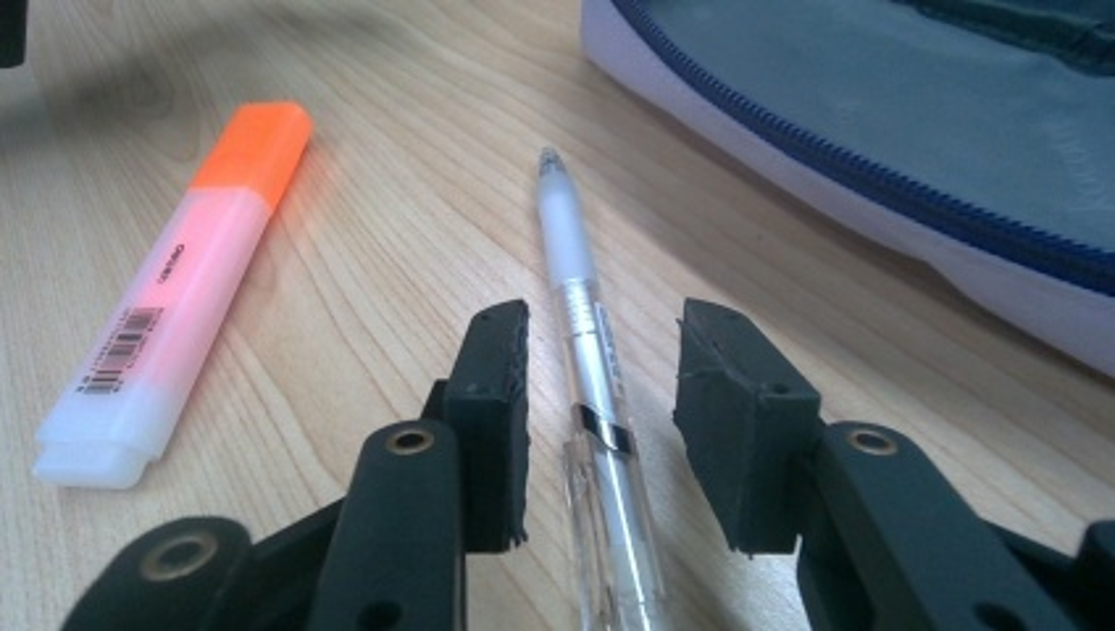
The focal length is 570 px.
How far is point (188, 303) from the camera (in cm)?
13.8
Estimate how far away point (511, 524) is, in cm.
7.5
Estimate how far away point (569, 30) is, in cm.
21.6
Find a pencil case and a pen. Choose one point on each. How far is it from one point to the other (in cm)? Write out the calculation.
Pencil case: pixel (919, 111), depth ≈ 15.7 cm
Pen: pixel (106, 429), depth ≈ 12.0 cm
Gap across the image ≈ 21.2 cm
Depth gap = 15.7 - 12.0 = 3.7 cm
Distance = sqrt(gap across the image^2 + depth gap^2) = sqrt(21.2^2 + 3.7^2) = 21.5 cm
